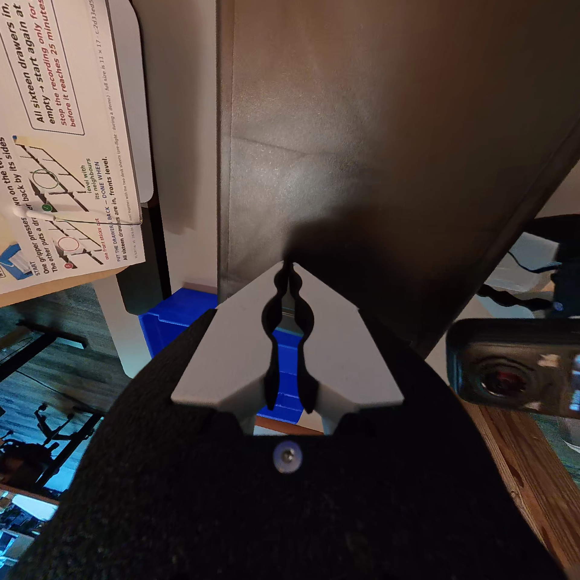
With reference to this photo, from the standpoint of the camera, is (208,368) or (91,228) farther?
(91,228)

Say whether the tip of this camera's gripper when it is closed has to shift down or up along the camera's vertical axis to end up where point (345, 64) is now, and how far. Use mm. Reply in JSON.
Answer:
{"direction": "up", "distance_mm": 76}

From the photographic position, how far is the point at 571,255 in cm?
14.1

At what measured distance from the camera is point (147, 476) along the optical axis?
1.85 inches

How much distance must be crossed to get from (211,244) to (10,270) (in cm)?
22.8

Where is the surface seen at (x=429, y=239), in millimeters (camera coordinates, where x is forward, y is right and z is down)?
(128, 73, -26)

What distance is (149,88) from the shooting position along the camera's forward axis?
298 millimetres

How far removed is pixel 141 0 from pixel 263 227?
323mm

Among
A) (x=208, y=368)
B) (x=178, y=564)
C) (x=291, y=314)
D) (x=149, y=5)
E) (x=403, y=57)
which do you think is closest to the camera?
(x=178, y=564)

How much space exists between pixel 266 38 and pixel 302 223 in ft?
0.249

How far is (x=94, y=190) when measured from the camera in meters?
0.242

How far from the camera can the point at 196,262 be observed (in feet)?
1.413

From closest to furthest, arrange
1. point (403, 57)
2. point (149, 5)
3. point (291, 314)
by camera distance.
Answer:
point (403, 57) → point (291, 314) → point (149, 5)

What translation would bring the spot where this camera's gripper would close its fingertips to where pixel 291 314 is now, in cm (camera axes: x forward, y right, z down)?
(1.8, 0.1, 3.2)

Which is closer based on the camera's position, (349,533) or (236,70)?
(349,533)

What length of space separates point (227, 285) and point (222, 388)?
0.109 meters

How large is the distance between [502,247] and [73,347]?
278.3 centimetres

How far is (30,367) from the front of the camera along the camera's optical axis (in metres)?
2.401

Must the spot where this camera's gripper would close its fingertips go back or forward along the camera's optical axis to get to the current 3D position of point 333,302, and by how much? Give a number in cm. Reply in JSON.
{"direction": "back", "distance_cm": 5.2}

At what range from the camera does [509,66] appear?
8.9 centimetres

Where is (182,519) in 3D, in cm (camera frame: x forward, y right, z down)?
(4.2, -1.8, 3.9)

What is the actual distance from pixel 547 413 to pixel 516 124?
123mm

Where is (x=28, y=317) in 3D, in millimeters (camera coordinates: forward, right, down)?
(1933, -2080, 217)

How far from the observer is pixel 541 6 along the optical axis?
0.080 meters

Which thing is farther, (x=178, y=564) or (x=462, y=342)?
(x=462, y=342)

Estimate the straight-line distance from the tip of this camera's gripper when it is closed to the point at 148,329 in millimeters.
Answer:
355

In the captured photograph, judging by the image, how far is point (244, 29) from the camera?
0.320 feet
